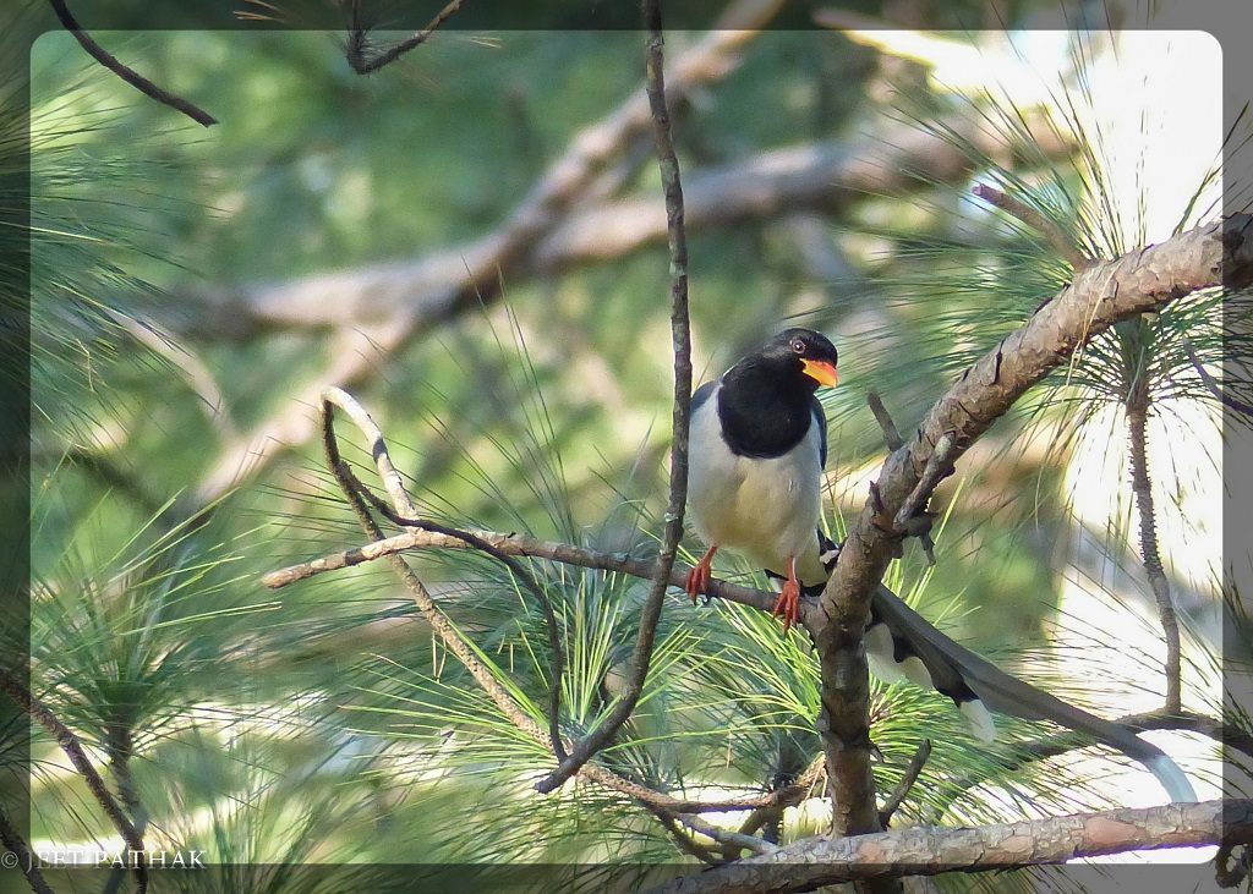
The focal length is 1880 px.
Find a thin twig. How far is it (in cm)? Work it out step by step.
Position in the image: (513, 547)
Edges: (268, 574), (805, 608)
Size in the image = √((805 − 268)² + (608 − 574)²) = 538 px
Physical size ≈ 37.0 cm
Depth = focal length × physical size / size in the image = 1880 × 37.0 / 538 = 129.3 cm
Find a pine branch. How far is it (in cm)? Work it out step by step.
Position in the image: (458, 640)
Edges: (322, 404), (676, 812)
Size in the image = √((676 − 322)² + (812 − 404)²) = 540 px
Physical size ≈ 37.9 cm
Depth = focal length × physical size / size in the image = 1880 × 37.9 / 540 = 131.9 cm
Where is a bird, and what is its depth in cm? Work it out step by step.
Position in the image: (800, 558)
Edges: (691, 396), (1196, 797)
Size in the image = √((1196 − 691)² + (797 − 396)²) = 645 px
Physical size ≈ 49.7 cm
Depth = focal length × physical size / size in the image = 1880 × 49.7 / 645 = 144.9 cm
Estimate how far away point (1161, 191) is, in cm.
137.4
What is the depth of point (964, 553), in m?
1.53
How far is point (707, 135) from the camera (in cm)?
172.9
